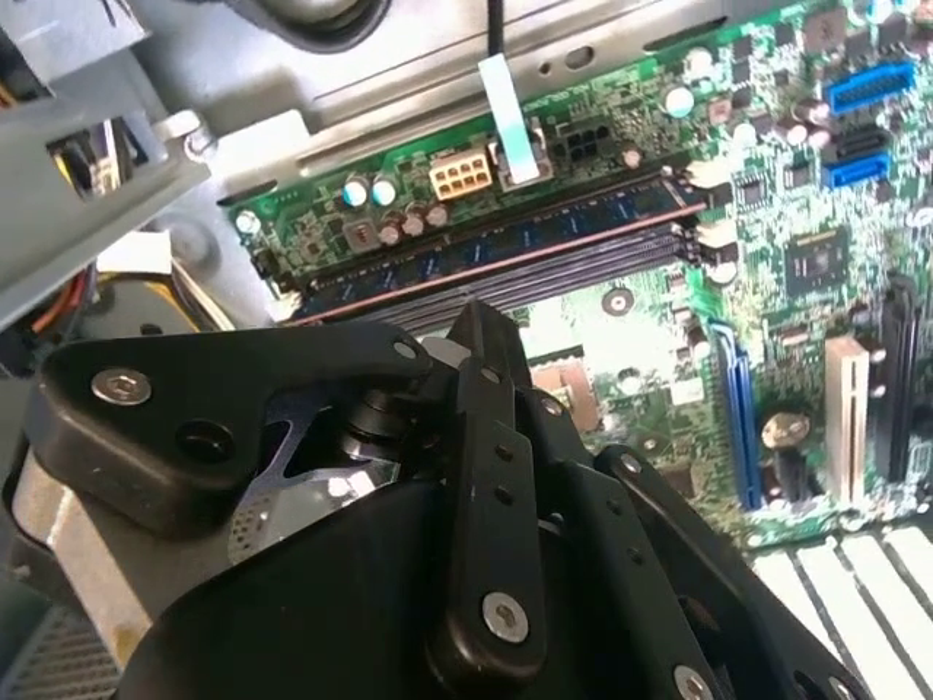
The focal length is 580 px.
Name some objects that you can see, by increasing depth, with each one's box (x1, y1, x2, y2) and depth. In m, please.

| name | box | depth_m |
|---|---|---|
| black cable | [185, 0, 392, 54] | 0.180 |
| black cable | [112, 118, 136, 184] | 0.190 |
| green computer motherboard | [222, 1, 933, 548] | 0.240 |

